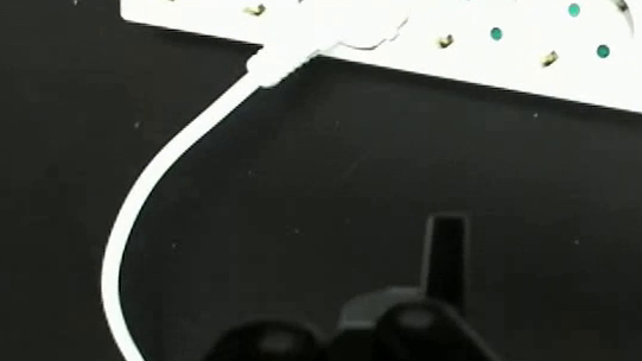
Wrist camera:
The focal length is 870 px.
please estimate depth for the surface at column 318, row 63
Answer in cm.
Roughly 39.4 cm
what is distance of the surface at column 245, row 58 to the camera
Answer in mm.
Roughly 410 mm
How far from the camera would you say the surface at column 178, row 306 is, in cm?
Roughly 45.9 cm
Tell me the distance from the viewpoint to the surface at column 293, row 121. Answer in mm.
Roughly 406 mm
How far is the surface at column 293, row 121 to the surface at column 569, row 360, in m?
Roughly 0.164 m
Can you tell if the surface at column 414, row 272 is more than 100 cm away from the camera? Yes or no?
No
